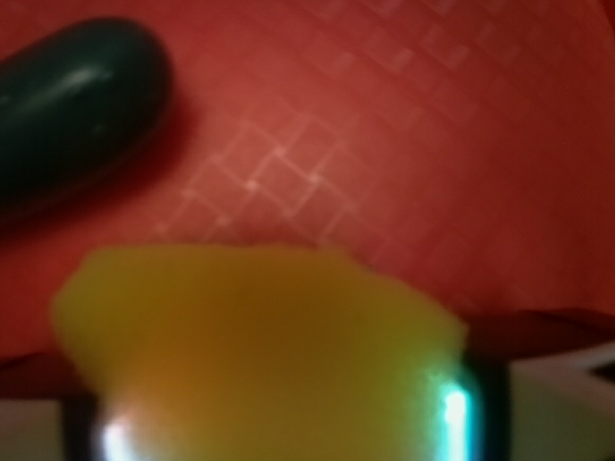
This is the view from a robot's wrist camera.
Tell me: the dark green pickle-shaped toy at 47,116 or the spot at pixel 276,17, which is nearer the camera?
the dark green pickle-shaped toy at 47,116
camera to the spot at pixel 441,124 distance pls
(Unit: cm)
7.0 centimetres
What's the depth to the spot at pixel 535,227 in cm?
7.2 centimetres
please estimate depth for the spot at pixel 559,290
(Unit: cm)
7.2 centimetres
